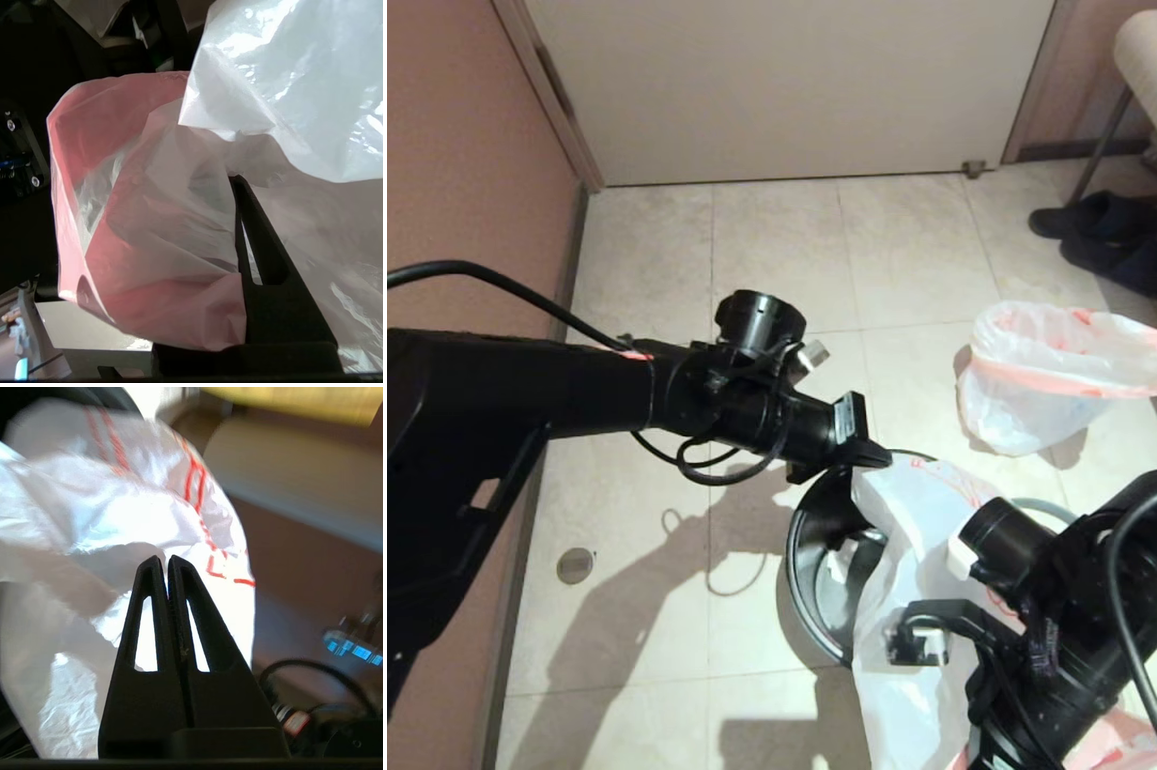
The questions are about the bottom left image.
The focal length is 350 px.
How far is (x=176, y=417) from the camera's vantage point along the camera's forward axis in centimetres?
75.4

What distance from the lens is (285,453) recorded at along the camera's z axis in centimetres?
70.0

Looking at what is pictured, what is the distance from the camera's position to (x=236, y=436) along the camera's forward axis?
0.72 metres

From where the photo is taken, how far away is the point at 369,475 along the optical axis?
686mm
